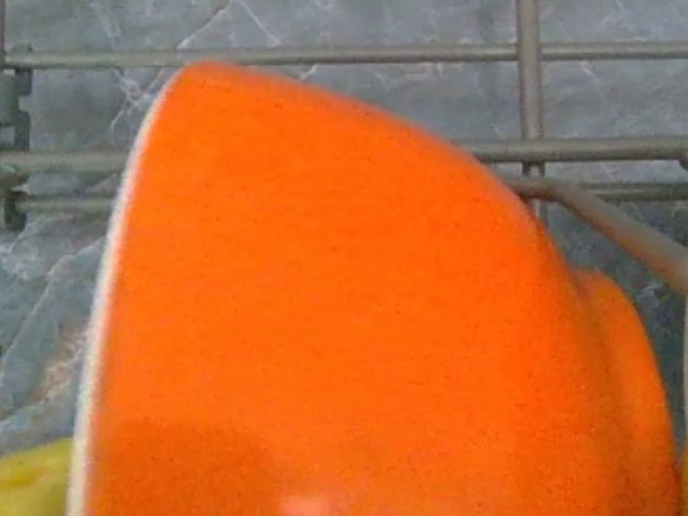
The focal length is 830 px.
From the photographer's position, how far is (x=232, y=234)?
0.072 m

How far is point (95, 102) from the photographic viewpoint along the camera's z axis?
0.658ft

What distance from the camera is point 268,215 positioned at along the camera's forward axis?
0.074 meters

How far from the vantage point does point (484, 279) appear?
8.0 centimetres

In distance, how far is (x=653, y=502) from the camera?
90 millimetres

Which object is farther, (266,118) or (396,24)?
(396,24)

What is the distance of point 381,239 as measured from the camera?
77 mm

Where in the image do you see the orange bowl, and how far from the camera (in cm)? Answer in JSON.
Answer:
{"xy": [352, 403], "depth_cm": 7.1}

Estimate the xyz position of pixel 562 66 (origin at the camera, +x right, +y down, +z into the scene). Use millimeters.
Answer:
(53, -46, 193)

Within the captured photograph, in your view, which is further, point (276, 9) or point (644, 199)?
point (276, 9)

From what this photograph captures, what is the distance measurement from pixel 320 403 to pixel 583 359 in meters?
0.031

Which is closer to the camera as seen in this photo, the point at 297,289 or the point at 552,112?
the point at 297,289

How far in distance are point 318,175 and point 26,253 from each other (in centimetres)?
14.3

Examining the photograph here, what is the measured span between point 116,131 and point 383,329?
14.4cm

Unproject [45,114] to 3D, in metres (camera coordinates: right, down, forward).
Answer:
(-0.072, -0.035, 0.201)

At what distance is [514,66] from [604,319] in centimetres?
11.2

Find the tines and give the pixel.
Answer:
[625,239]

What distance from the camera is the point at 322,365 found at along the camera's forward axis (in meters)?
0.071

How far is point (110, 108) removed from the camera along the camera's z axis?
0.657 ft
